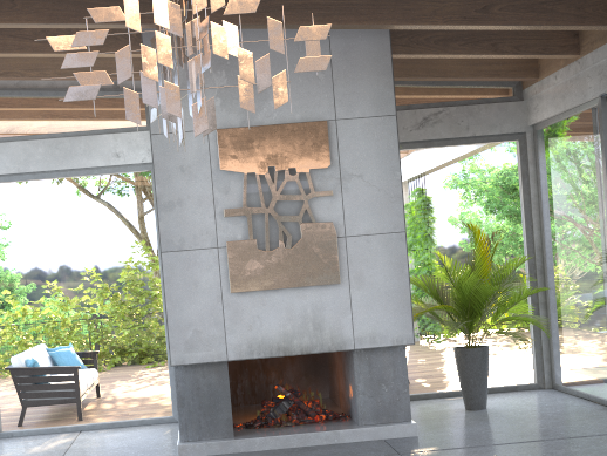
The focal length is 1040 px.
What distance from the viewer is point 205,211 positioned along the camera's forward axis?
8.56 m

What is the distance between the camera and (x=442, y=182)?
1097cm

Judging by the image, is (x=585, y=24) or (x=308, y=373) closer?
(x=585, y=24)

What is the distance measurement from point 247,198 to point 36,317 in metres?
3.18

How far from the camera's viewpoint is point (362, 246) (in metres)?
8.69

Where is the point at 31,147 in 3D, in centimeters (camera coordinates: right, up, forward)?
(-277, 82, 1049)

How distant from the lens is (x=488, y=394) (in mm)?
10844

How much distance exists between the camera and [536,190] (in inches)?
433

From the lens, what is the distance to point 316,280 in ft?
28.2

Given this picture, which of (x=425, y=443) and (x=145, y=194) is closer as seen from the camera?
(x=425, y=443)

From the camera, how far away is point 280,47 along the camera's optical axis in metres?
3.11

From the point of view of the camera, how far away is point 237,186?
28.2ft

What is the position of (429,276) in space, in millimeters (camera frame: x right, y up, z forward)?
(1308, -506, 10918)

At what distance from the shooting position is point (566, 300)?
1038 centimetres

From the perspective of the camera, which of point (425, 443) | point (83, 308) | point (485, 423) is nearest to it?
point (425, 443)

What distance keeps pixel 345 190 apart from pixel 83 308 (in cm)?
339

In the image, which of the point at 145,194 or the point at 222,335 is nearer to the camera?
the point at 222,335

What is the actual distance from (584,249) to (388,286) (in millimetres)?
2230

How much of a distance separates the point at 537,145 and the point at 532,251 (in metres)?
1.09

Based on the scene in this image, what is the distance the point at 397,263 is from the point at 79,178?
370 cm

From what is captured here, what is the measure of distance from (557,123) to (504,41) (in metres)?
1.34

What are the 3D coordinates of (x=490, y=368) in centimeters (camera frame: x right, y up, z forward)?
(195, -148, 1094)

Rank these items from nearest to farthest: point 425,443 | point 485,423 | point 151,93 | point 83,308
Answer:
point 151,93 → point 425,443 → point 485,423 → point 83,308
